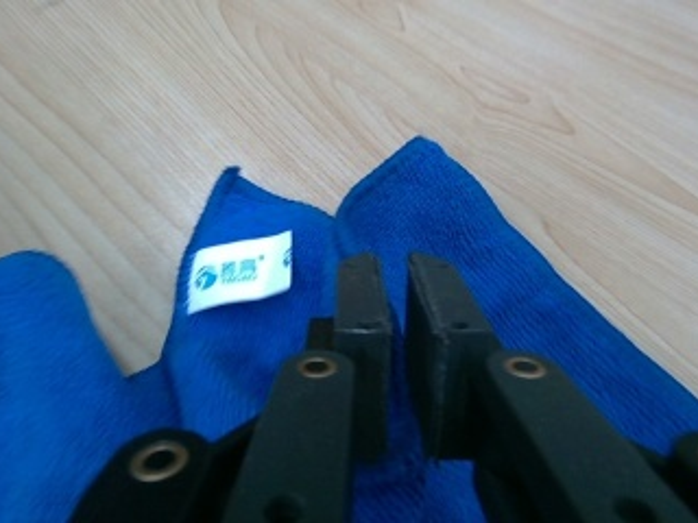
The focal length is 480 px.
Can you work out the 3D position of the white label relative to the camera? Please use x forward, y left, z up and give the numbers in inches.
(5.6, 1.3, -0.1)
